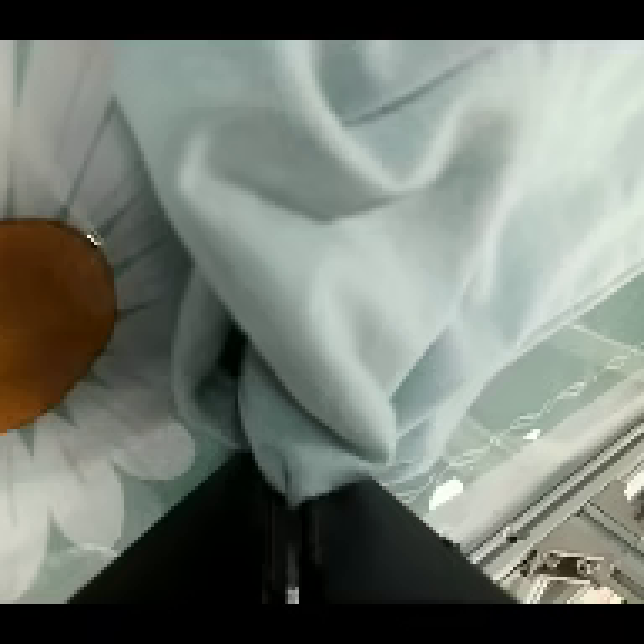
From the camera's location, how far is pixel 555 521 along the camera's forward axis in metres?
0.388

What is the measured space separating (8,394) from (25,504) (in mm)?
27

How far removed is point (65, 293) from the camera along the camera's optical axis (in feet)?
0.407

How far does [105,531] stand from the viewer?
0.533 feet

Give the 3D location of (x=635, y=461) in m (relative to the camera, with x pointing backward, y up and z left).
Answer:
(-0.456, -0.079, -0.176)

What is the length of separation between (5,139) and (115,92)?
0.017 meters

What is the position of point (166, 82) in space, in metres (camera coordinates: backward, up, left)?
(-0.115, 0.034, 0.022)

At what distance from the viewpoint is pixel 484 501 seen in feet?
1.108

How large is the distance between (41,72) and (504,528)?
32.5cm

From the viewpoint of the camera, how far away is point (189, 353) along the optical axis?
0.476ft

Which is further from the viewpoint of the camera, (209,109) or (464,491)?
(464,491)

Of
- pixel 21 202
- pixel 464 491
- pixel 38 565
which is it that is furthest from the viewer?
pixel 464 491

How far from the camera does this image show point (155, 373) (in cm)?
14.8

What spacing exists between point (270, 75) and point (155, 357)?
0.182 ft

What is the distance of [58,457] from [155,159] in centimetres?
5.7

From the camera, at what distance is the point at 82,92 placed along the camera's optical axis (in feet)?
0.358

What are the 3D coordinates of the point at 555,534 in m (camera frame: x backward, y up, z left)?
(-0.390, -0.103, -0.113)

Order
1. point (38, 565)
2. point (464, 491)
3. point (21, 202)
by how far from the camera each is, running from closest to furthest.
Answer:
point (21, 202)
point (38, 565)
point (464, 491)

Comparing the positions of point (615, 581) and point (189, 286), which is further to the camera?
point (615, 581)

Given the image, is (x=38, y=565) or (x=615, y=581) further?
(x=615, y=581)

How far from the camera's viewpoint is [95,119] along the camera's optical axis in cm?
11.3

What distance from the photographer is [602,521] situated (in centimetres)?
39.6

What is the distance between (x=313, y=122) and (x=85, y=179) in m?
0.036
